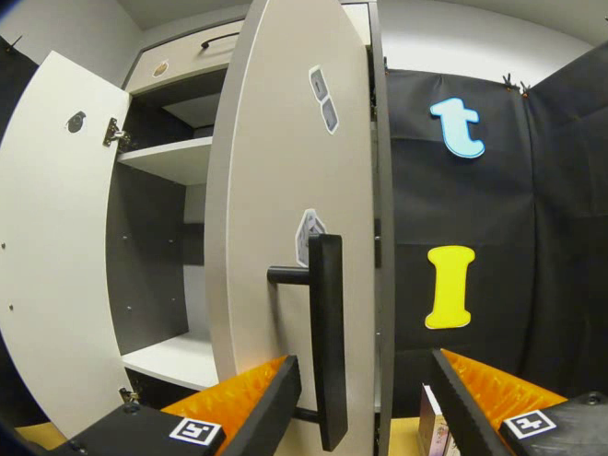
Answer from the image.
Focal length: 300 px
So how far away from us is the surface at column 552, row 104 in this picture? 72.1cm.
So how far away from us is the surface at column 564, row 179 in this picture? 69.2cm.
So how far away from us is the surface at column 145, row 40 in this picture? 141.2cm.
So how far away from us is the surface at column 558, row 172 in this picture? 71.9cm.
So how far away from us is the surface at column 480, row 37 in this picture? 104.5cm.
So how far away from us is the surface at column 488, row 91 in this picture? 92.4cm.
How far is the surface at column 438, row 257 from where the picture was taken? 89.1cm.
